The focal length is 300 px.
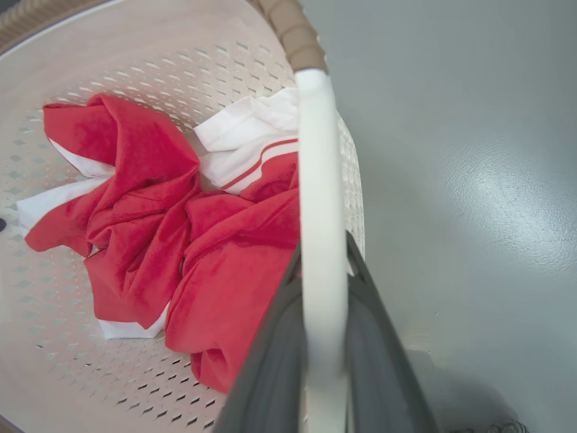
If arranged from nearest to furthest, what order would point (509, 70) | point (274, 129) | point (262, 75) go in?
point (262, 75), point (274, 129), point (509, 70)

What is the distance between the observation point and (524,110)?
293mm

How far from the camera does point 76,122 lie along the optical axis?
205mm

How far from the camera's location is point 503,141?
0.30m

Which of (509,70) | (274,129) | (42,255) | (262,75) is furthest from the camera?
(509,70)

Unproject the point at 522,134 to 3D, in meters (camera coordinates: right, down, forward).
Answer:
(0.254, -0.090, 0.296)

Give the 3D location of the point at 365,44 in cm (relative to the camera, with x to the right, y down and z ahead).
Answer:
(8.9, -19.9, 33.3)

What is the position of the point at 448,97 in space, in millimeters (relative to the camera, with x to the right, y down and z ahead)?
(183, -137, 321)

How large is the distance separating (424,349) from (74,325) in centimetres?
34.4

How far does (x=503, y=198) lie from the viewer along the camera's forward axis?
30.6 cm

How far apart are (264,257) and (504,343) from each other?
292mm

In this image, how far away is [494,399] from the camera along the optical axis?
30.3 cm

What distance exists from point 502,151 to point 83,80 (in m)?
0.38

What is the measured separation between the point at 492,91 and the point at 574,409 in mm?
360

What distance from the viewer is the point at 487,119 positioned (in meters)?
0.31

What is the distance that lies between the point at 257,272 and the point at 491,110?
0.31m

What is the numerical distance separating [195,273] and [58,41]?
0.479 feet

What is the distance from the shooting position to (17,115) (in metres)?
0.21

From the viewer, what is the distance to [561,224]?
290 millimetres

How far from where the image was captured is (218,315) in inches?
6.78

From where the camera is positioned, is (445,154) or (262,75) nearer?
(262,75)

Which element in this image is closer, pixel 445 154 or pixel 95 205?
pixel 95 205
